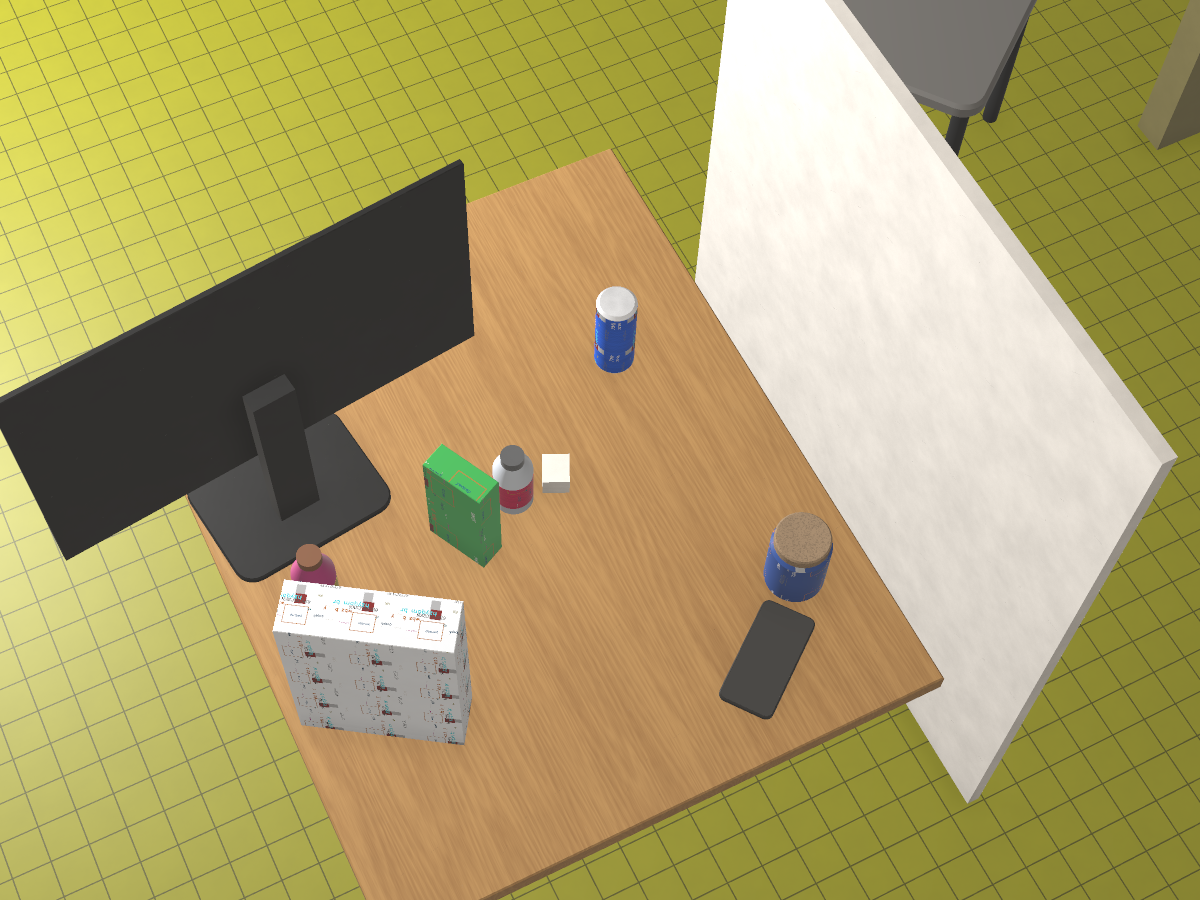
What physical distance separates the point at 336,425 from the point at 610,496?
0.367 metres

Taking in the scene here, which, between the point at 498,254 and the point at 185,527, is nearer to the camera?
the point at 498,254

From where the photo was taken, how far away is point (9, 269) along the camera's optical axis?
3.401m

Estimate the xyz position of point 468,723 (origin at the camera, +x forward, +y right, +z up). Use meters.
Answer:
(2.301, -0.157, -0.327)

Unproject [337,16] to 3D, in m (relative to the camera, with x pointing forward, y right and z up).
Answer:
(3.706, -0.506, 0.835)

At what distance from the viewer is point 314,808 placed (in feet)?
9.614

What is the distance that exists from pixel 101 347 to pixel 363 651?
16.69 inches

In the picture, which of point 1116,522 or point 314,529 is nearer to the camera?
point 1116,522

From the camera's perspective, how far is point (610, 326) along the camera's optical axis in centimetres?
244.5

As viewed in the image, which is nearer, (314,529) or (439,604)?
(439,604)

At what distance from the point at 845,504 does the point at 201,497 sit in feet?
3.326

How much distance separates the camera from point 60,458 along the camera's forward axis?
81.64 inches

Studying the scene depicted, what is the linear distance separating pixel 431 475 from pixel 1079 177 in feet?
5.765

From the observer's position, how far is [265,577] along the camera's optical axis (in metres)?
2.382

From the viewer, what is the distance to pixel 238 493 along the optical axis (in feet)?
7.987

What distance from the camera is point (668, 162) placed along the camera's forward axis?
3.551m

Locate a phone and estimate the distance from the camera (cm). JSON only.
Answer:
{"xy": [767, 659], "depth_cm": 234.1}

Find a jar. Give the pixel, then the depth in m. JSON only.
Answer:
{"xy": [798, 557], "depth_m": 2.298}

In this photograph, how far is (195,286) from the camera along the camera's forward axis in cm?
339.3
